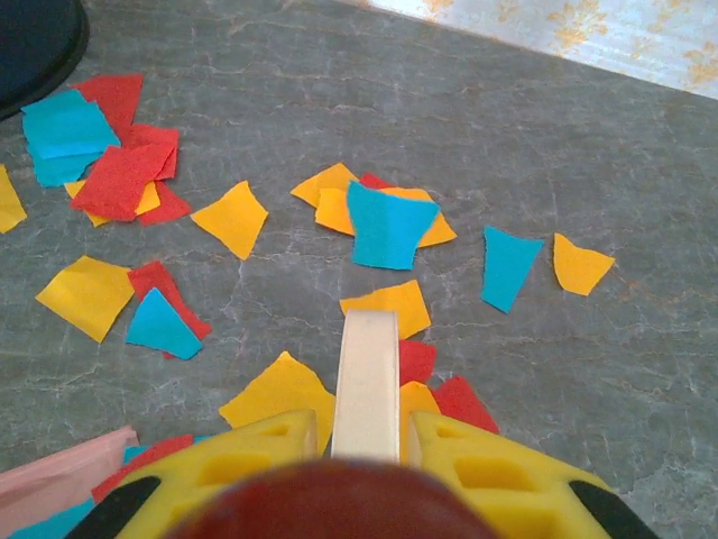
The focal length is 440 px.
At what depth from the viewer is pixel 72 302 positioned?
28.0 centimetres

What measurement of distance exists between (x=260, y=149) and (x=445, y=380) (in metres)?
0.229

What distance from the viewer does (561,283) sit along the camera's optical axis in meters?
0.332

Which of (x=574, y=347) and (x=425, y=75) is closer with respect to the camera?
(x=574, y=347)

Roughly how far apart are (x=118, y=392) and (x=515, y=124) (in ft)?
1.266

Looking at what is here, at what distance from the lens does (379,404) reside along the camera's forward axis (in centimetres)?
15.2

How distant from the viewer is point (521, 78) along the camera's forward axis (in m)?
0.441

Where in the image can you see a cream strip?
(368,381)

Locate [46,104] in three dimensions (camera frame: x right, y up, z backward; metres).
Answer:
(-0.253, 0.128, -0.347)

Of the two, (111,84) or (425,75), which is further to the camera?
(425,75)

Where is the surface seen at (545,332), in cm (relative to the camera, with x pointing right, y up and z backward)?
(13.1, -4.8, -31.3)

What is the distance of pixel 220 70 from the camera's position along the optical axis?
0.393 meters

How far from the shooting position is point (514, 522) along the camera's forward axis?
2.43 inches

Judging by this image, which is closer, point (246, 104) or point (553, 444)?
point (553, 444)

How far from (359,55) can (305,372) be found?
1.022 ft

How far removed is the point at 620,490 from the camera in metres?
0.270

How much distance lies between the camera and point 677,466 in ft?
0.923

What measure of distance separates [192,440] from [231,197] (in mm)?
173
